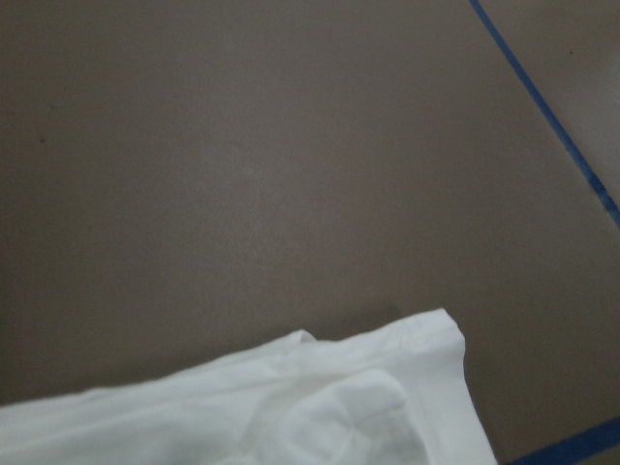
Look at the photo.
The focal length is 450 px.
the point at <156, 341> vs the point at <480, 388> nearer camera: The point at <156, 341>
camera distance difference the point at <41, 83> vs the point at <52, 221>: 3 cm
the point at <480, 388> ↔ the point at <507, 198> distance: 12 cm
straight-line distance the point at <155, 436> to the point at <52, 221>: 10 cm
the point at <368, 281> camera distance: 22 cm
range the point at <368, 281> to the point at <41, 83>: 19 cm
